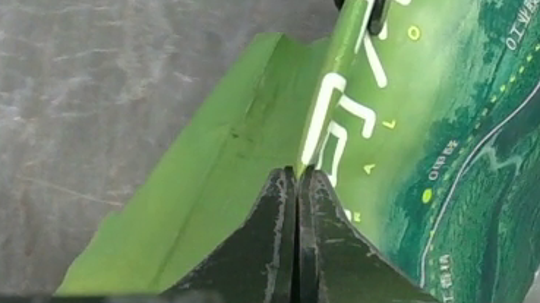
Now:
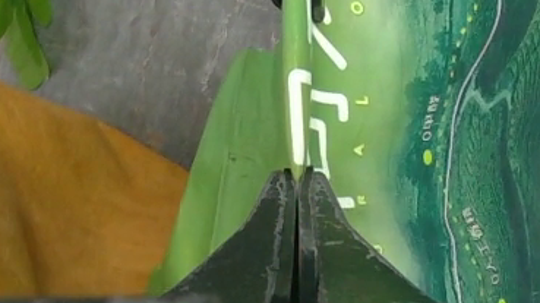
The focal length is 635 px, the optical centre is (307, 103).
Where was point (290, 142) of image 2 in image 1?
moved
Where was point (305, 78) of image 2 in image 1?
moved
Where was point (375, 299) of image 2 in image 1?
on the gripper
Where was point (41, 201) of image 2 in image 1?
out of view
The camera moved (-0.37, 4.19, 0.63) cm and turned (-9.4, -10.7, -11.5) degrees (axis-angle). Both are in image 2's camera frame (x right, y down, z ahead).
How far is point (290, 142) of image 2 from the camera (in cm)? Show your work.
Same point in image 1: it moved, so can't triangulate
Depth by eye: about 14.0 cm
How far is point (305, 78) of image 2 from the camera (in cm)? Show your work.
Same point in image 1: it moved, so can't triangulate
Depth by eye: about 14.4 cm
